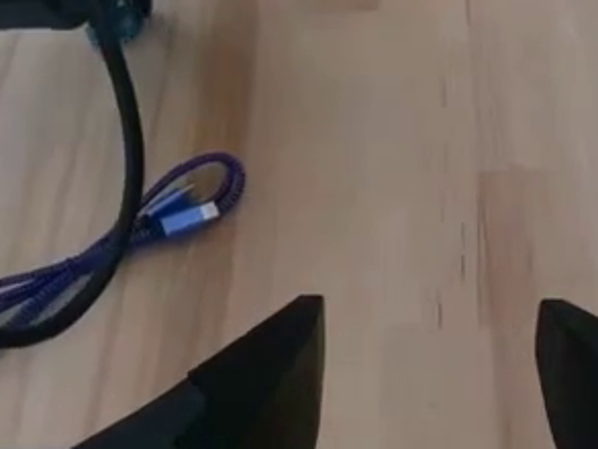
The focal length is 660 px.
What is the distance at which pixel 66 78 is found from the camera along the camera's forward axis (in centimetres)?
37.3

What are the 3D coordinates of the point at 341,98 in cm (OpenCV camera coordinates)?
(2.2, -6.2, 32.8)

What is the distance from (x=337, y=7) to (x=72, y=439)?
0.24m

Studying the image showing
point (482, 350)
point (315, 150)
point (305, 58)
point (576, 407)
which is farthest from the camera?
point (305, 58)

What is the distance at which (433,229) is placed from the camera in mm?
285

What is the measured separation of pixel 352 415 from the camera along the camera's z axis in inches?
10.08

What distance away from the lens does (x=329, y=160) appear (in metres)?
0.31

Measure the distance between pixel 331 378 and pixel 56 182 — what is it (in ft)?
0.57

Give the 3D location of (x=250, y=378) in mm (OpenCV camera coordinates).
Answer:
(-5, 17, 77)

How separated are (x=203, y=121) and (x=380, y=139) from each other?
0.09 m

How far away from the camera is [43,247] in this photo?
1.062 ft

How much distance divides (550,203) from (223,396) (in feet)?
0.78

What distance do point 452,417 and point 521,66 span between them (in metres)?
0.17

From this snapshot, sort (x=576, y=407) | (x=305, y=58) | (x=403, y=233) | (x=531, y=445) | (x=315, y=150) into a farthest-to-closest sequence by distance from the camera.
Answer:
(x=305, y=58), (x=315, y=150), (x=403, y=233), (x=531, y=445), (x=576, y=407)

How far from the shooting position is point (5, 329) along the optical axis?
299mm

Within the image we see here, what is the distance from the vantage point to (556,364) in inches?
3.67

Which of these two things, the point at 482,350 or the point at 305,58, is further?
the point at 305,58

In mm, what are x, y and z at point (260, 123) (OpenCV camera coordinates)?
(-18, -50, 331)

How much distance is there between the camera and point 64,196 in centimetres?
33.5

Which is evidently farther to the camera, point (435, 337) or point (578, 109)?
point (578, 109)

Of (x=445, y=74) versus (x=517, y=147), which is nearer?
(x=517, y=147)

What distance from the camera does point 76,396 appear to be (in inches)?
11.23

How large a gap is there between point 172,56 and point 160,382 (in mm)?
177
